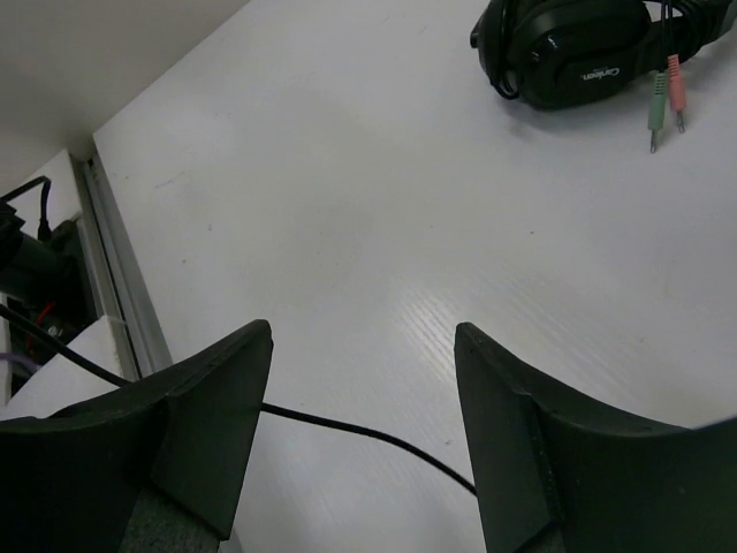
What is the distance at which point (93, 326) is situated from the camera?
0.42m

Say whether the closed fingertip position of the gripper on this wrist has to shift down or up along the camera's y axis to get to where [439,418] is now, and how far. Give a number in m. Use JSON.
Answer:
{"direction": "down", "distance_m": 0.064}

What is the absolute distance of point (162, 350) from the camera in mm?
379

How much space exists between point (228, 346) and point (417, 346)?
0.18 meters

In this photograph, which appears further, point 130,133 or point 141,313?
point 130,133

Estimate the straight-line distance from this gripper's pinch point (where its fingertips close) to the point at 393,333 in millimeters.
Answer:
151

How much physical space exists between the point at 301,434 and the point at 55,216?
49.3 cm

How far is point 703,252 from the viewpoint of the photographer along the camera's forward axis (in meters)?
0.24

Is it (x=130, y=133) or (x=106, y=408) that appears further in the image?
(x=130, y=133)

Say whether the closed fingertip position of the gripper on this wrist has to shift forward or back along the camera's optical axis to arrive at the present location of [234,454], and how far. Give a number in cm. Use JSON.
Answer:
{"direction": "back", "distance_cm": 3.8}

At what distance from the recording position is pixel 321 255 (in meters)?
0.36

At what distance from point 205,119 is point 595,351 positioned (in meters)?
0.51

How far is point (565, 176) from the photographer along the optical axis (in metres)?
0.30

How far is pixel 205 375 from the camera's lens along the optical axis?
0.10 metres

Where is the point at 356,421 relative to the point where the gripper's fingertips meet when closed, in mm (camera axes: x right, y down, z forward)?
(-8, 72, 128)

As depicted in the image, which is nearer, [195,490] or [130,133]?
[195,490]

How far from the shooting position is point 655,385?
0.731 feet

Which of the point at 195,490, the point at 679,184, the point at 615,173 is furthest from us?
the point at 615,173

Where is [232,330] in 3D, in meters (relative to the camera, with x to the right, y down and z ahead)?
(-0.116, 0.045, 0.359)

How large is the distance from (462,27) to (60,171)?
0.58m

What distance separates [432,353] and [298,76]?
1.253 feet

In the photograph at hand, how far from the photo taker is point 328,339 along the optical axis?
316 millimetres

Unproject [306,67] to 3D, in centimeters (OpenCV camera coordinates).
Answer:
(-8.3, -23.7, 51.8)

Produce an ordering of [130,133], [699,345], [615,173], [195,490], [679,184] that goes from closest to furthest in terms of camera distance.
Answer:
1. [195,490]
2. [699,345]
3. [679,184]
4. [615,173]
5. [130,133]

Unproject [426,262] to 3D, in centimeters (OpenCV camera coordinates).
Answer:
(3.3, -0.8, 31.6)

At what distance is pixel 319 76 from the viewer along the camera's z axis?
497 mm

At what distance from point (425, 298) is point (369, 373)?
61 mm
